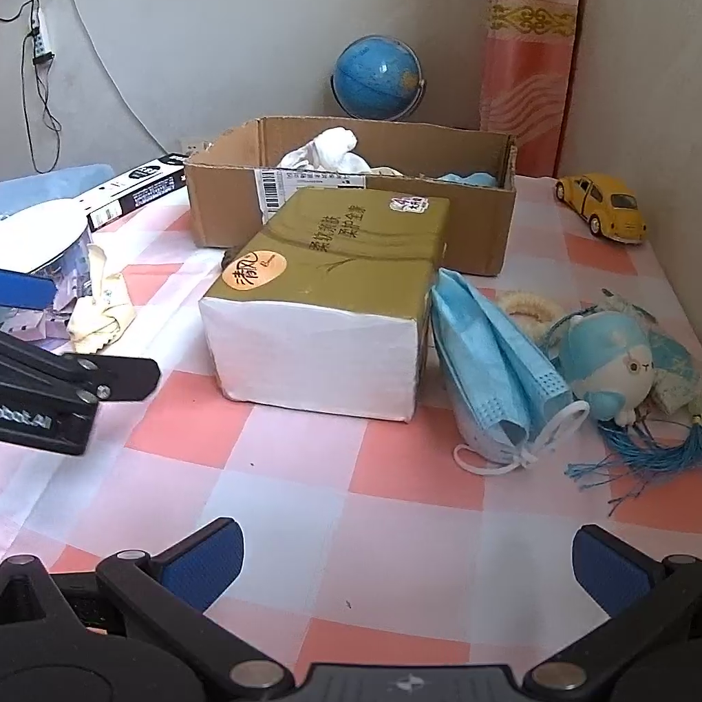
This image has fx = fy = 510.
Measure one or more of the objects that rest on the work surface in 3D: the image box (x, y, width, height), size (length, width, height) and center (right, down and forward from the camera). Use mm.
1. blue face mask: [432, 270, 156, 205]; [90, 35, 51]; [53, 17, 211] mm

